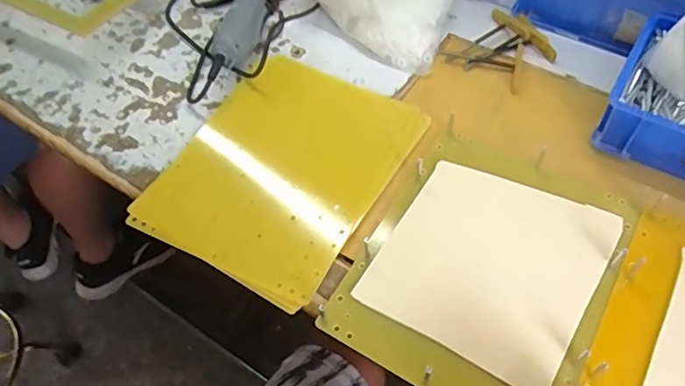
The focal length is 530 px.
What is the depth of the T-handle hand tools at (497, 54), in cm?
59.1
